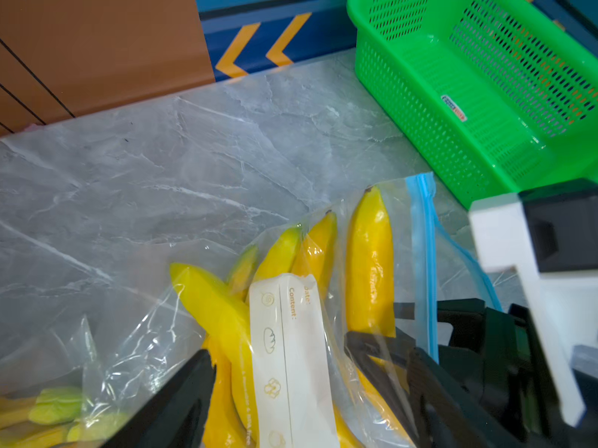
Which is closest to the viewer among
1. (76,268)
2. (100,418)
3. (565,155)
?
(100,418)

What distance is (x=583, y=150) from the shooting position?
343 mm

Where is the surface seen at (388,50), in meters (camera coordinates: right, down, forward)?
(0.112, -0.202, 0.303)

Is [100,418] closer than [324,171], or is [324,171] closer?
[100,418]

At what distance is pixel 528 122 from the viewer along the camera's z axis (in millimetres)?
392

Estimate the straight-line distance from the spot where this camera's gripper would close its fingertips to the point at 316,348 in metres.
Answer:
0.088

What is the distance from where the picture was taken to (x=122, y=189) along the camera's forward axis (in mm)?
313

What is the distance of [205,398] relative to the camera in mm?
90

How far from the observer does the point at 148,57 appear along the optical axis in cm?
34.1

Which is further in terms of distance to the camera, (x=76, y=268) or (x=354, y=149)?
(x=354, y=149)

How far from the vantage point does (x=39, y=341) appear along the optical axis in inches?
10.00

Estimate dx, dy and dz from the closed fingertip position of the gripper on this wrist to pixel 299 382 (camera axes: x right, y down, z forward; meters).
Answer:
(-0.004, 0.053, 0.077)

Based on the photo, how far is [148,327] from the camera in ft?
0.867

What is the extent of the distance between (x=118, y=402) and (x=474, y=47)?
66.9 cm

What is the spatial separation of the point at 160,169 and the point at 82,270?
0.432ft

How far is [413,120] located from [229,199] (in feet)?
0.865

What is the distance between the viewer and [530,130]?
0.391 metres

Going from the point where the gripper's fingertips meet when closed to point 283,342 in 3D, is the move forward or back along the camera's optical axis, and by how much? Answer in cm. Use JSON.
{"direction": "forward", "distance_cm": 8.5}

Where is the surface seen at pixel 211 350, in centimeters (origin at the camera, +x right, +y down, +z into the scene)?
(-6.9, 9.3, 20.5)

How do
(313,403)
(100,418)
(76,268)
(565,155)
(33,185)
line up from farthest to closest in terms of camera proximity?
(565,155) > (33,185) > (76,268) > (100,418) > (313,403)

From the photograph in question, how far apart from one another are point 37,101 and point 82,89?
5.3cm

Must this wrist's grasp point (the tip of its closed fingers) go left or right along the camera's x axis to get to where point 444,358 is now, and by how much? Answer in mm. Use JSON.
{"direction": "right", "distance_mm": 74}

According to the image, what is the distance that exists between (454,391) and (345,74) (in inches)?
17.23

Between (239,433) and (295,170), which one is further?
(295,170)

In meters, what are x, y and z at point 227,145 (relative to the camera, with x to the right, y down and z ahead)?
(-0.096, -0.101, 0.345)

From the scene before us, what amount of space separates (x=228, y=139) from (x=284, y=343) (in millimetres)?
265

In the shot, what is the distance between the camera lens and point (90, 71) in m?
0.327
